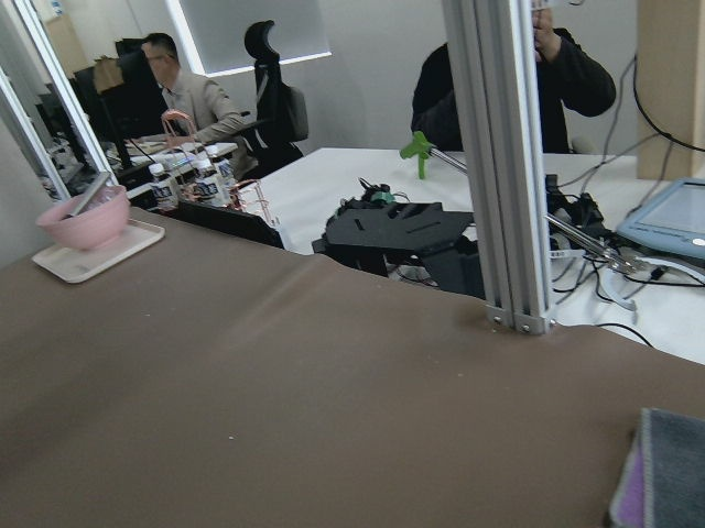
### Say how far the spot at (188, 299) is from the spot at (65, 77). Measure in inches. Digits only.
31.6

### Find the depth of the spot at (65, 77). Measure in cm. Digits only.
124.6

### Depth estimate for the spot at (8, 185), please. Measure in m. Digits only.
1.720

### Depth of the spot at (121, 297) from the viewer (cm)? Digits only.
89.5

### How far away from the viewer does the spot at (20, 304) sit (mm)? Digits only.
991

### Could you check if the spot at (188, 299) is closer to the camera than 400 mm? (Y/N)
N

